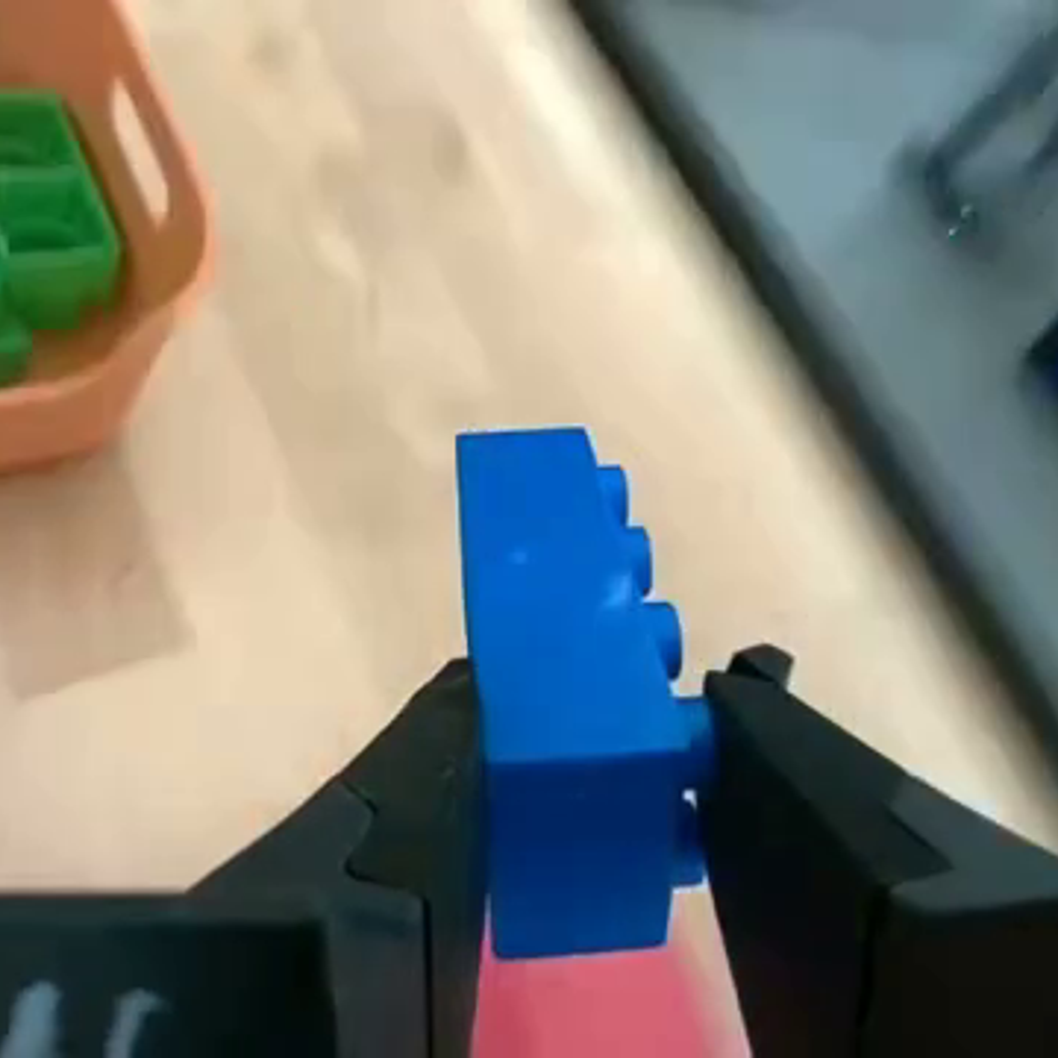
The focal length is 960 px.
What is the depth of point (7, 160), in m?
0.276
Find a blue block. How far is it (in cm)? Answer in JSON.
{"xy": [601, 750], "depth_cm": 8.8}
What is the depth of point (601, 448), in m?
0.367
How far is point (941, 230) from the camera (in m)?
2.410
